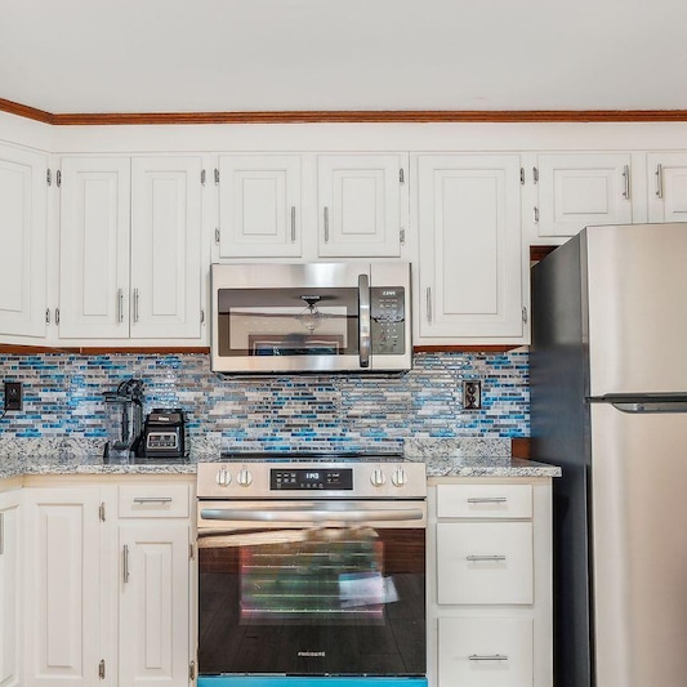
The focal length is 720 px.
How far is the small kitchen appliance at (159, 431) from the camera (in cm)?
305.1
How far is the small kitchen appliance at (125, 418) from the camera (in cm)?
307.8
